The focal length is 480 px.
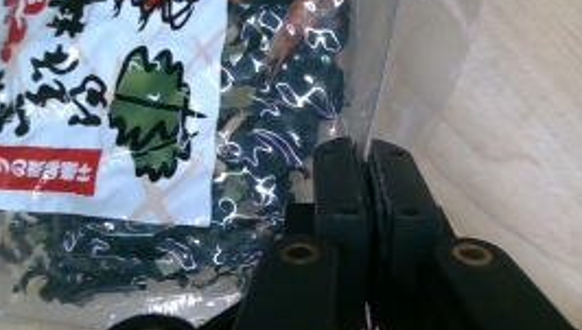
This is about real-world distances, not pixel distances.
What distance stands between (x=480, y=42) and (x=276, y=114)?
0.279 ft

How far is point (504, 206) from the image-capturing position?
0.526 feet

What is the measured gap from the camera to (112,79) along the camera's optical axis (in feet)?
0.482

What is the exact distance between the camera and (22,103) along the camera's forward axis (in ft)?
0.501

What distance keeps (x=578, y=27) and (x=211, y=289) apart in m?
0.156

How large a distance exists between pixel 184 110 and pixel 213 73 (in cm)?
1.4

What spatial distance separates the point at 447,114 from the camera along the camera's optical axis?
6.51 inches

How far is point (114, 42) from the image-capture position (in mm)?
147

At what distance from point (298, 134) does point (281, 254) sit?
63 mm

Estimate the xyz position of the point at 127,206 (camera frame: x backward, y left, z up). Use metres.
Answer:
(-0.150, 0.050, -0.013)

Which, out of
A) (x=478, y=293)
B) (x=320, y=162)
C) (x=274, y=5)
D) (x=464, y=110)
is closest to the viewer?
(x=478, y=293)

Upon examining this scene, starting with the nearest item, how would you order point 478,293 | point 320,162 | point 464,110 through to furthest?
1. point 478,293
2. point 320,162
3. point 464,110

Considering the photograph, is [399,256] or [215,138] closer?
[399,256]

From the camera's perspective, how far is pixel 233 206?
13.6 centimetres

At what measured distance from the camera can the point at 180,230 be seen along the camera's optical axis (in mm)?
142

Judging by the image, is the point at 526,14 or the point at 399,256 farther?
the point at 526,14

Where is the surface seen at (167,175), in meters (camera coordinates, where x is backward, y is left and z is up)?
(-0.147, 0.037, -0.003)

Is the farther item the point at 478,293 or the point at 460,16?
the point at 460,16

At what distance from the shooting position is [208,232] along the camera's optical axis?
138mm

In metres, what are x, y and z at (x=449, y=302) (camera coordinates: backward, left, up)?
(-0.066, -0.022, -0.019)

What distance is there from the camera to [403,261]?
0.079 meters

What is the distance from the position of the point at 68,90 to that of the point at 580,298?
18.0cm
